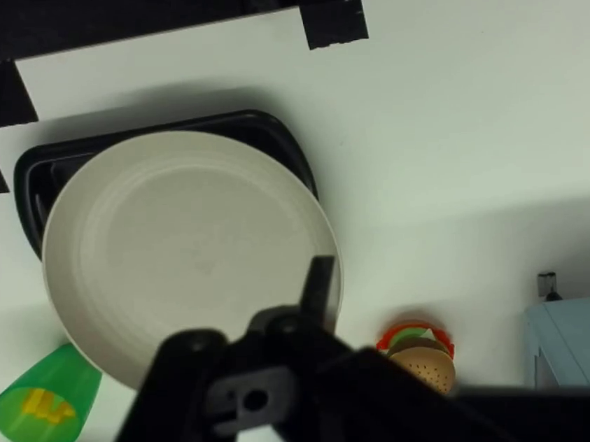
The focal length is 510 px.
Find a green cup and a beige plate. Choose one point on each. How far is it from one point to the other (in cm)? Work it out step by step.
Green cup: at (69, 367), depth ≈ 49.0 cm
Beige plate: at (196, 248), depth ≈ 46.4 cm
Gap in the image plane ≈ 17.3 cm
Depth gap = 49.0 − 46.4 = 2.6 cm
Straight-line distance = √(gap in the image plane² + depth gap²) = √(17.3² + 2.6²) = 17.5 cm
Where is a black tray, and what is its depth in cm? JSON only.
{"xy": [262, 129], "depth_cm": 41.9}
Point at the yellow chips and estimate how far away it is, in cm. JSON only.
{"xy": [47, 405], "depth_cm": 48.7}
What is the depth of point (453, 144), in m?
0.452
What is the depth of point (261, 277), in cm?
47.4
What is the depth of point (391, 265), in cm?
50.1
